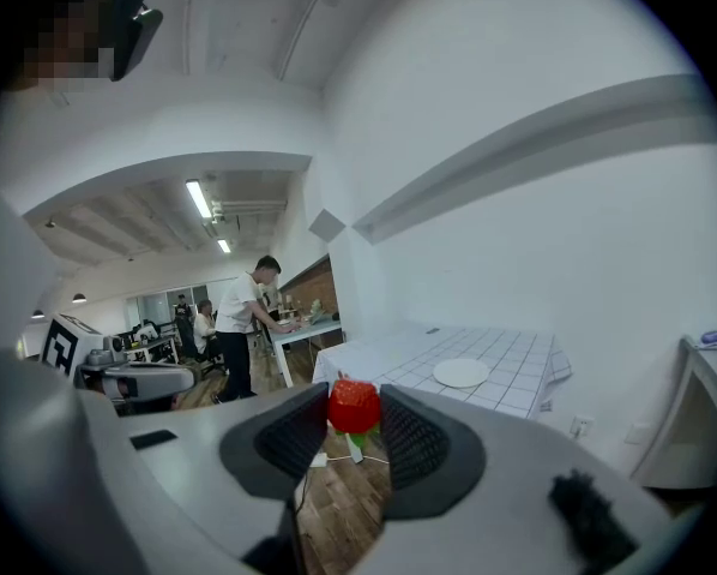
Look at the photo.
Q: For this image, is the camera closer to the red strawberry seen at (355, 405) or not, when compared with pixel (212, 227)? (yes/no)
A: Yes.
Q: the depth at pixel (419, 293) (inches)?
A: 40.5 inches.
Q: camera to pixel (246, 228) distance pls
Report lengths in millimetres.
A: 4253 millimetres.
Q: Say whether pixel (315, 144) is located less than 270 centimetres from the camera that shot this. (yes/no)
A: Yes.
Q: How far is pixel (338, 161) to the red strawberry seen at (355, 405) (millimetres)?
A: 1586 millimetres.
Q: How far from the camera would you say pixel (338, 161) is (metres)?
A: 1.263 metres.
